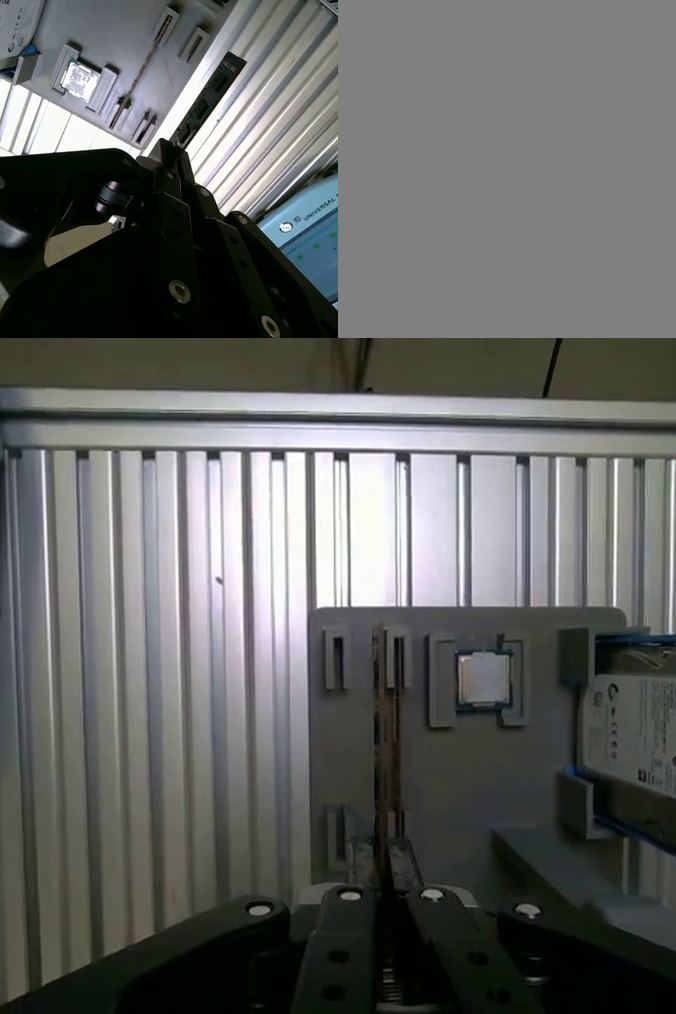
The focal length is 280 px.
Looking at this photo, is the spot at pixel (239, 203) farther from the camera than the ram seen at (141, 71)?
Yes

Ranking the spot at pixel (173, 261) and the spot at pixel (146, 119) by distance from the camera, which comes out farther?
The spot at pixel (146, 119)

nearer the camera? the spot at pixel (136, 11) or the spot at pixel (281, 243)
The spot at pixel (136, 11)

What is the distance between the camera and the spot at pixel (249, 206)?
41 centimetres

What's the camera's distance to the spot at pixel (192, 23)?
29 centimetres

